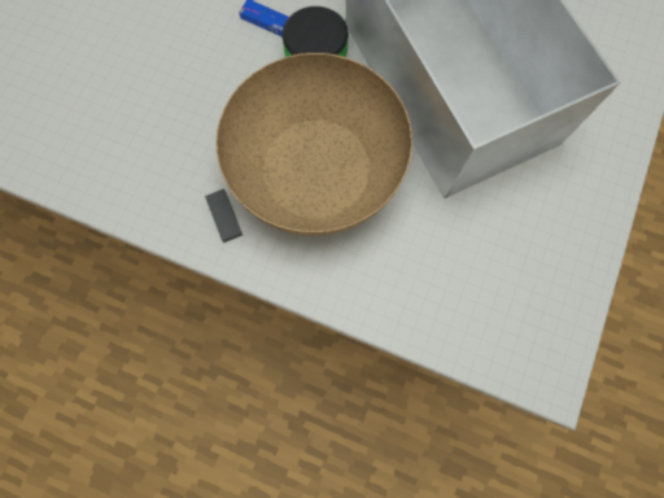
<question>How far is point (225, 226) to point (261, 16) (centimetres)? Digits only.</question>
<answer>29.2</answer>
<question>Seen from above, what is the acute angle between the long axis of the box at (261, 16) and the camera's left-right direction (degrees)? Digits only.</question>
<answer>27</answer>
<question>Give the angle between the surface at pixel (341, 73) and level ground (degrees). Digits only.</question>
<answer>74</answer>
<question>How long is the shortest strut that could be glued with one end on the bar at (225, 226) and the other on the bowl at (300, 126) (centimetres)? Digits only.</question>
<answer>3.0</answer>
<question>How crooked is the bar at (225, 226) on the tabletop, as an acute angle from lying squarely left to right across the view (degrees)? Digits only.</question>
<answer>67</answer>
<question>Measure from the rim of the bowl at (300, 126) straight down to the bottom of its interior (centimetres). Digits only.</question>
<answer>7.9</answer>
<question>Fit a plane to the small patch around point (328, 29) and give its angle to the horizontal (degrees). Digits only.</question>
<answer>0</answer>
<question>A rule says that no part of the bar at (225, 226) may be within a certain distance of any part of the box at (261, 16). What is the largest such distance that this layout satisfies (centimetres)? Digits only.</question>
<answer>22.9</answer>
